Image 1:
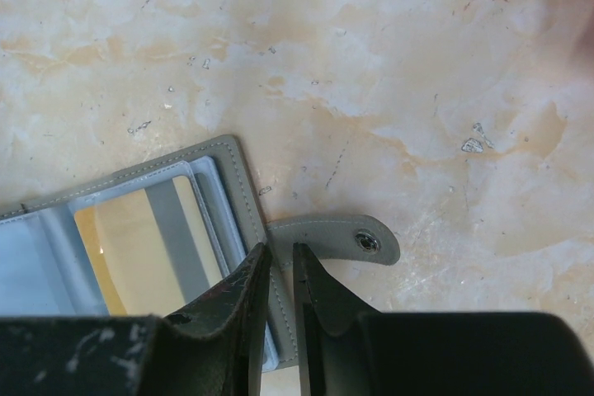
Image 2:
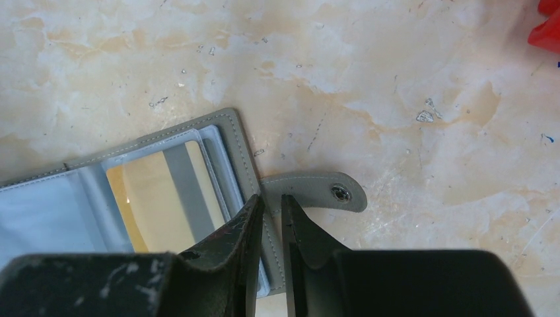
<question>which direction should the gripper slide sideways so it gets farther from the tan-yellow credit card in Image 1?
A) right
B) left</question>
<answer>A)</answer>
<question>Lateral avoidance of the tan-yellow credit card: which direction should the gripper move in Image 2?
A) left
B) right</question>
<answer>B)</answer>
